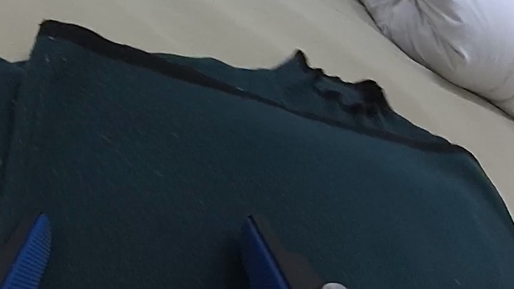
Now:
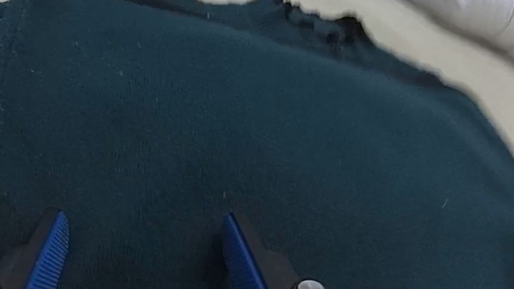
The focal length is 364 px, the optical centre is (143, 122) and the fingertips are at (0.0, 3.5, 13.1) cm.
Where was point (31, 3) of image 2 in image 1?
[51, 79]
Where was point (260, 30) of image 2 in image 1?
[290, 101]
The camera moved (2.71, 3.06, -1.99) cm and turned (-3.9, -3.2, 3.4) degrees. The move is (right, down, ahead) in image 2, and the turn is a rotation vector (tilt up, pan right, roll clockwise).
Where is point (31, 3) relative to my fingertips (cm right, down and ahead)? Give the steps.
Same point in image 1: (51, 79)
Lens distortion: too large to triangulate
Estimated depth ≈ 19.2 cm
Right of the camera ≈ -6.4 cm
Down from the camera ≈ -6.7 cm
Offset = (right, down, depth) − fingertips = (-6.4, -6.7, 19.2) − (0.0, 3.5, 13.1) = (-6.4, -10.2, 6.1) cm
Between the fingers? no
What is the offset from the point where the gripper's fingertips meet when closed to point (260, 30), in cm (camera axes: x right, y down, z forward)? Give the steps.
Same point in image 1: (290, 101)
Lens distortion: small
Without the rotation = (290, 101) rotated by (3.9, 3.2, -3.4) degrees = (313, 66)
Parallax in x = 313 − 260 = 53 px
Pixels from centre = 313 − 143 = 170 px
Depth = (focal length × move right − pixels from centre × move ahead) / parallax = (364 × 2.71 − 170 × (-1.99)) / 53 = (986.44 − (-338.3)) / 53 = 1324.74 / 53 = 25.0 cm
Right of the camera ≈ 8.5 cm
Down from the camera ≈ -6.6 cm
Offset = (right, down, depth) − fingertips = (8.5, -6.6, 25.0) − (0.0, 3.5, 13.1) = (8.5, -10.1, 11.9) cm
Between the fingers? no
